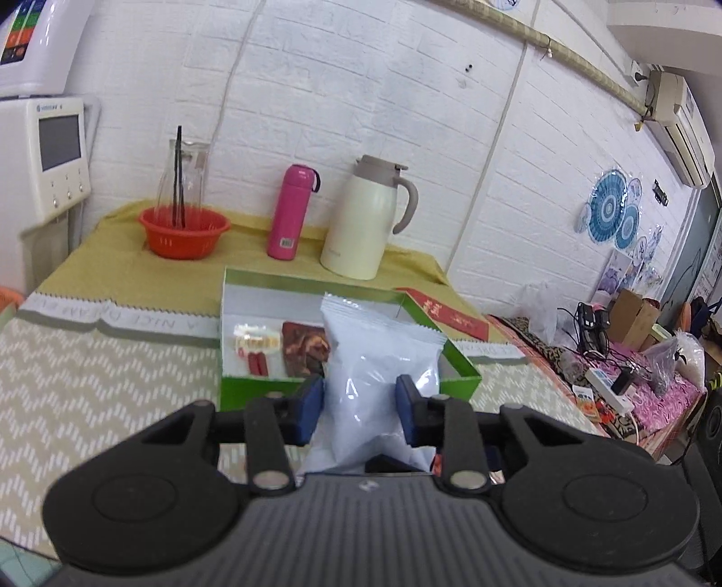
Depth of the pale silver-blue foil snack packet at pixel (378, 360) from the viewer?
0.163m
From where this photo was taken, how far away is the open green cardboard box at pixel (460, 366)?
0.397m
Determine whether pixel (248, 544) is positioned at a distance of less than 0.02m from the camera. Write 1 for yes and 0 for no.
0
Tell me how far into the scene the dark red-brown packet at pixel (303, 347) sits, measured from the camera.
0.408m
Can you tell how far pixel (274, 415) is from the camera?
0.087m
